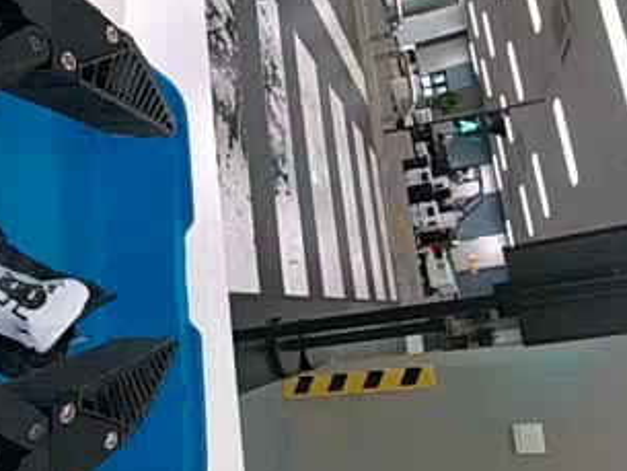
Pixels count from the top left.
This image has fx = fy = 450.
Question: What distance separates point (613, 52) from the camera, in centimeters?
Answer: Depth: 405.1 cm.

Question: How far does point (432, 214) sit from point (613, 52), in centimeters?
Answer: That's roughly 422.6 cm.

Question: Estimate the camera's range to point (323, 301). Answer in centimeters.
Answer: 329.4 cm, roughly.

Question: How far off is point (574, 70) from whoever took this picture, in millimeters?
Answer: 5123 mm or so.

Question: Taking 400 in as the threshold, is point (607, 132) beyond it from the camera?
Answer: No

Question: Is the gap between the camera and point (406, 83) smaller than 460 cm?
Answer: No

